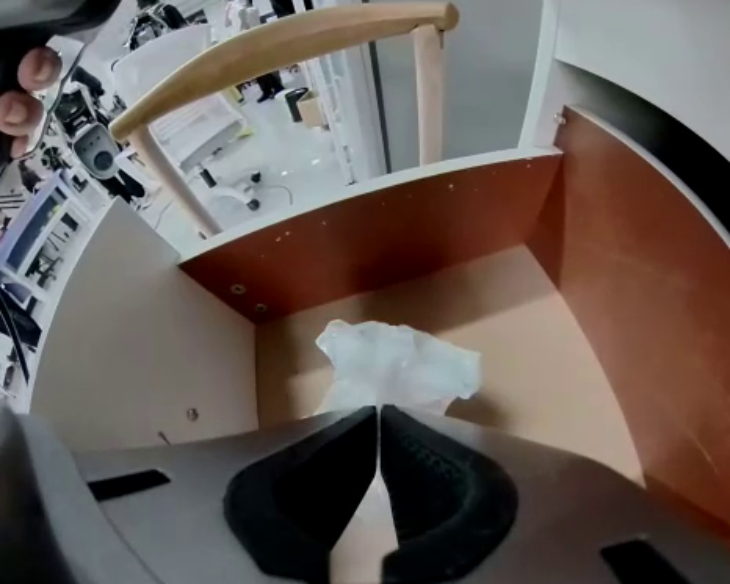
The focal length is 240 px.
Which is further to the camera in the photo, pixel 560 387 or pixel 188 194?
pixel 188 194

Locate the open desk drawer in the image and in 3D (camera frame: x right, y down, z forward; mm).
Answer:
[393, 238], at (20, -37, 161)

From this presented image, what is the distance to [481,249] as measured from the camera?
0.190 meters

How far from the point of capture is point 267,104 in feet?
7.820

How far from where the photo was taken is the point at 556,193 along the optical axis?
13.7cm

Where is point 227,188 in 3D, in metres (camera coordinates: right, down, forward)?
(-0.764, -0.570, 1.163)

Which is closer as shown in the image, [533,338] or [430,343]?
[430,343]

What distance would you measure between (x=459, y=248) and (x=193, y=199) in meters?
0.353

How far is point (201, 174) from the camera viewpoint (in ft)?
3.650

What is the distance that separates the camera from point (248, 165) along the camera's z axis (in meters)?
1.495

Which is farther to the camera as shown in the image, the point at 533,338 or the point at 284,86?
the point at 284,86

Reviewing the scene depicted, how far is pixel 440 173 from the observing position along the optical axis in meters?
0.124

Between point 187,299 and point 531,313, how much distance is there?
25.8 centimetres

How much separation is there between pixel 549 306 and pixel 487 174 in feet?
0.398

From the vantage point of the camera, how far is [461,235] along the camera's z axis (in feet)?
0.560

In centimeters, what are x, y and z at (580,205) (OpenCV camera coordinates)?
(14.4, -5.9, 12.0)

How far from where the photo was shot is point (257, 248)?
0.144 meters

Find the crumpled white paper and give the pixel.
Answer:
[400, 368]

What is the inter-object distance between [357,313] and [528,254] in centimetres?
16.7
